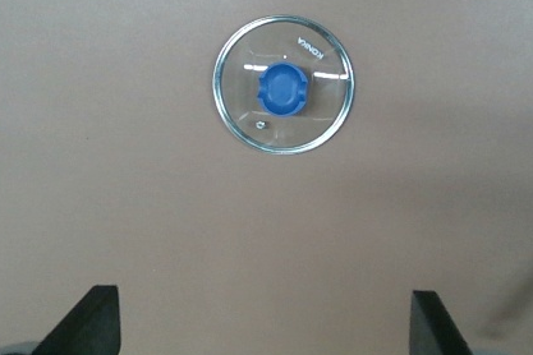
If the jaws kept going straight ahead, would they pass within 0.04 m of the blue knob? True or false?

false

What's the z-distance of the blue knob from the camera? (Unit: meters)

~0.563 m

